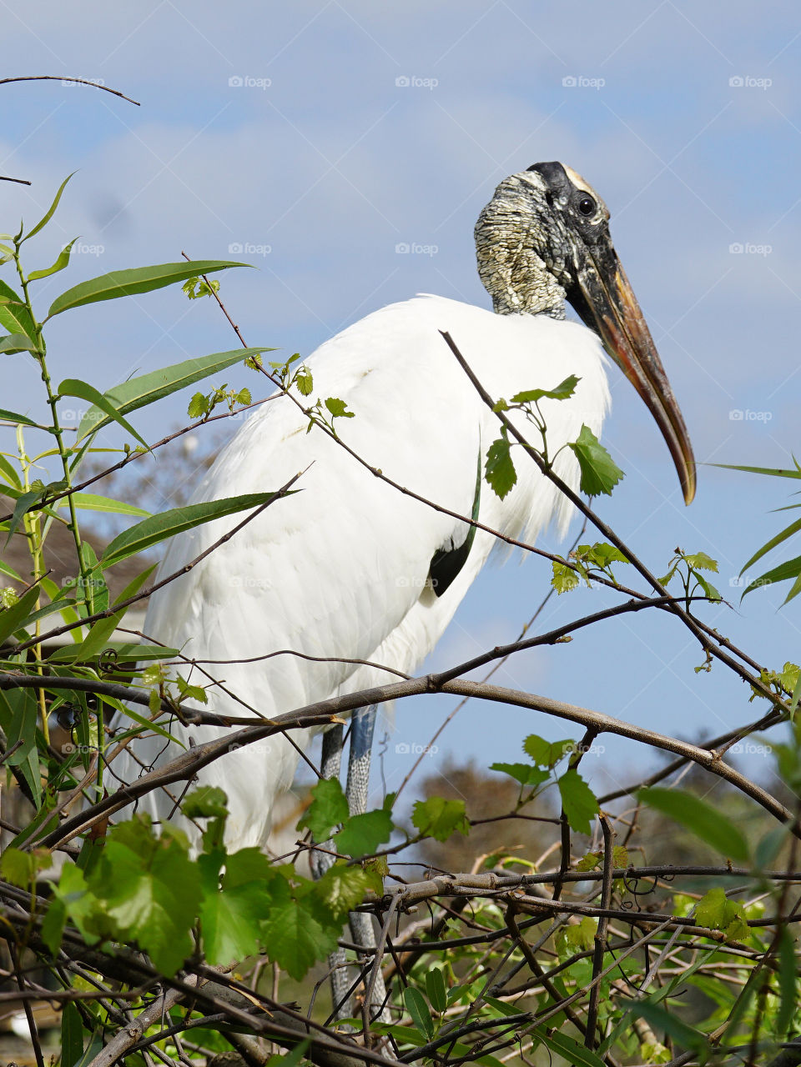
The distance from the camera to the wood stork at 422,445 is 133.5 centimetres.
